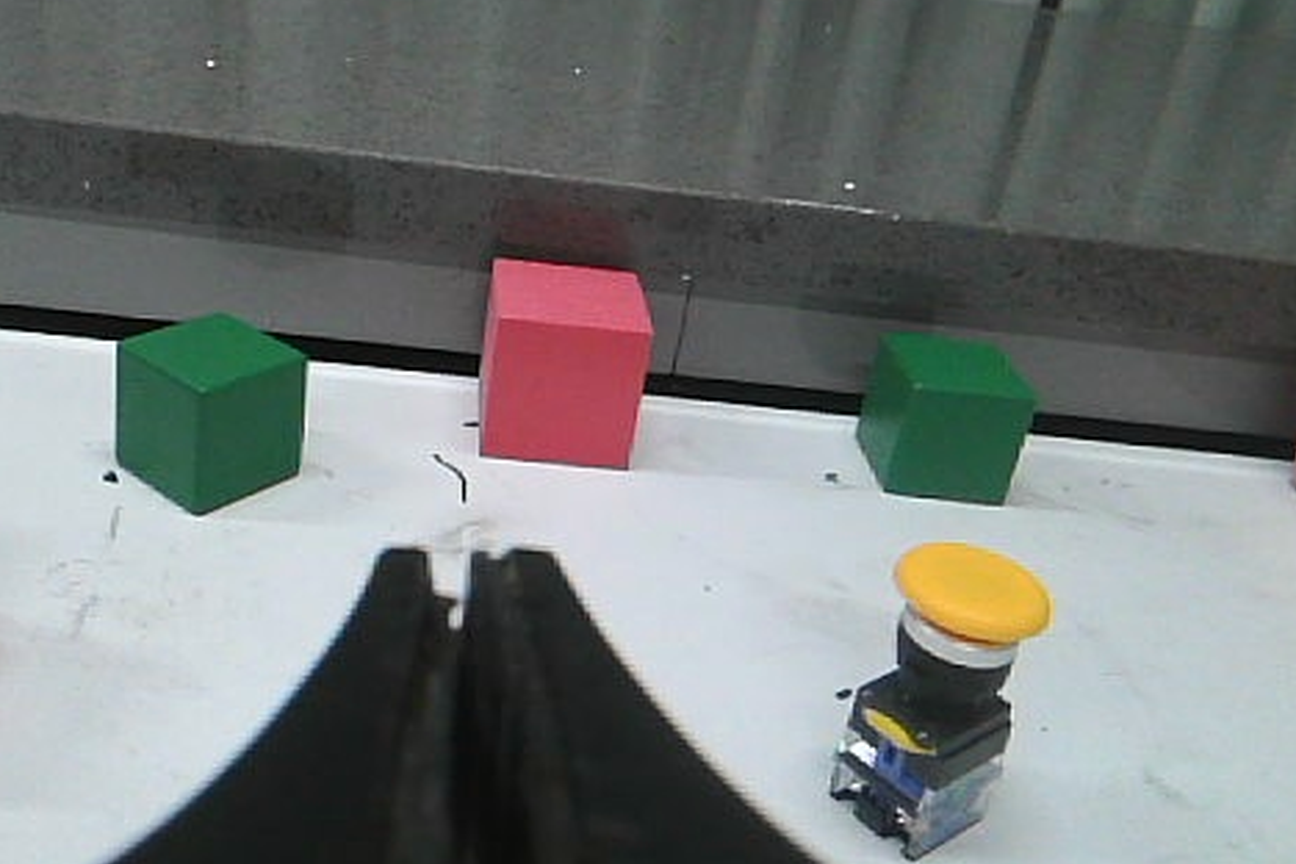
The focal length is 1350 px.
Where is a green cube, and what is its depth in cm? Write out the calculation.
Location: (211, 391)
Endpoints: (211, 317), (211, 508)
Apparent span = 508 − 317 = 191 px
True span ≈ 6.9 cm
Depth = focal length × true span ÷ apparent span = 1350 × 6.9 ÷ 191 = 48.8 cm
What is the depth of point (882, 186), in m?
0.592
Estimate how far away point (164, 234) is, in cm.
56.5
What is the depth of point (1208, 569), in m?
0.515
